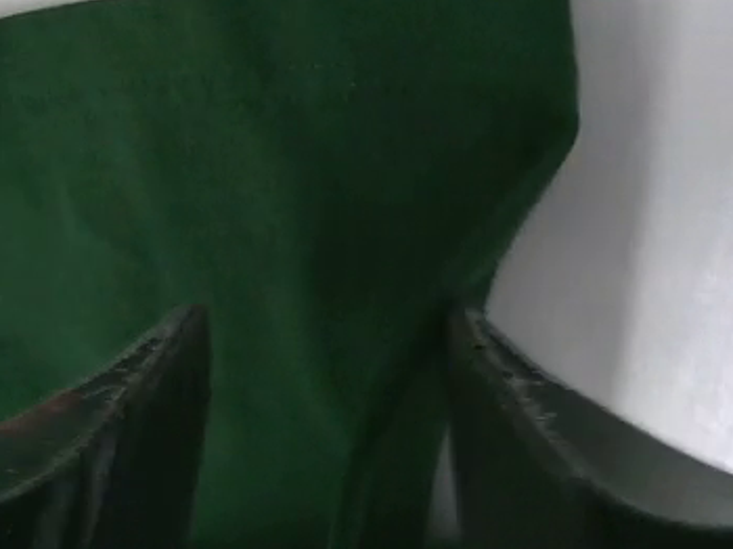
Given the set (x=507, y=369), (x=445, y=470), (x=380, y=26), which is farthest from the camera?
(x=445, y=470)

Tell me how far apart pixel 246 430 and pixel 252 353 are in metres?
0.016

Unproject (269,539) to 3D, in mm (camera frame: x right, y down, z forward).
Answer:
(-20, 53, 169)

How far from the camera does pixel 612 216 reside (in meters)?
0.145

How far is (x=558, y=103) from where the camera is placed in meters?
0.136

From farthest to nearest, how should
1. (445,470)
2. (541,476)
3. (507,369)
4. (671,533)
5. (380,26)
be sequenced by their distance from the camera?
(445,470) > (380,26) > (507,369) > (541,476) > (671,533)

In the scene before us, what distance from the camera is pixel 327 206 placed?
0.487 ft

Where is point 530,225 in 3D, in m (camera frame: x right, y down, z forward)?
(0.030, -0.009, 0.148)

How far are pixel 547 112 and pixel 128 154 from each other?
8.0 centimetres

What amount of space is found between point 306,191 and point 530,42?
0.154 ft

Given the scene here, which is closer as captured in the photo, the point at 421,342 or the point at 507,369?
the point at 507,369

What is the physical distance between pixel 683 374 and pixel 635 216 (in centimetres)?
3.0

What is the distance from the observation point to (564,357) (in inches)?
6.06

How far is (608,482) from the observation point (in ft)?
0.247

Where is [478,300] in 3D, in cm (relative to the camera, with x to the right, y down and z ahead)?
(2.0, 0.5, 15.0)

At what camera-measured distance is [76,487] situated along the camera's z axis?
2.91 inches

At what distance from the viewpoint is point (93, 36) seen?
15.5 cm

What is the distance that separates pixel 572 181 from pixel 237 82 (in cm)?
6.3

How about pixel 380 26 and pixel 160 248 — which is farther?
pixel 160 248

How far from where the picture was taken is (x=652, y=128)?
139 millimetres

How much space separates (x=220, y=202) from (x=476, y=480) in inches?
2.80

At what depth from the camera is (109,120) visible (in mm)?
157

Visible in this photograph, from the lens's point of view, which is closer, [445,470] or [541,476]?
[541,476]
